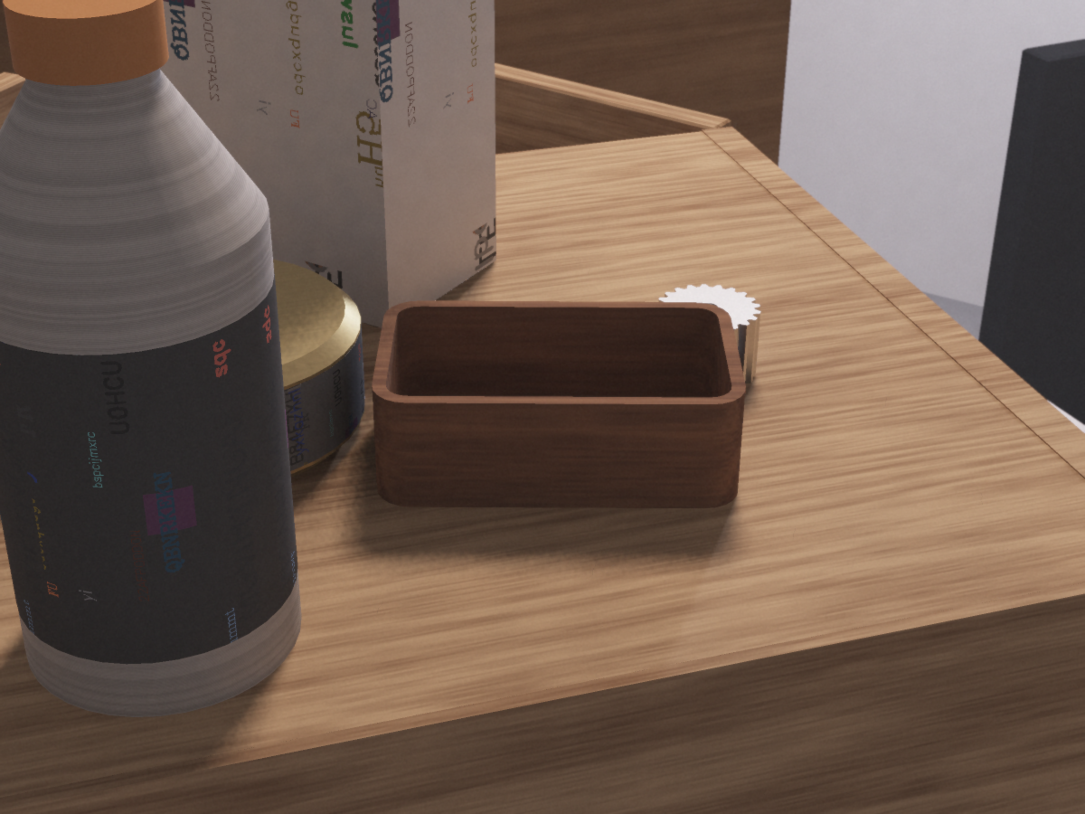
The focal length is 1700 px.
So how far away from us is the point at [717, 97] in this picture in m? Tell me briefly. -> Estimated at 1.184 m.
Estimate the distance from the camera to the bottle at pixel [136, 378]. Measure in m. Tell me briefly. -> Roughly 0.336 m.
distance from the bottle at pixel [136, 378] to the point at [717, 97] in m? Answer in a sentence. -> It's about 0.897 m.
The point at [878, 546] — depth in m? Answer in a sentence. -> I'd say 0.437 m.
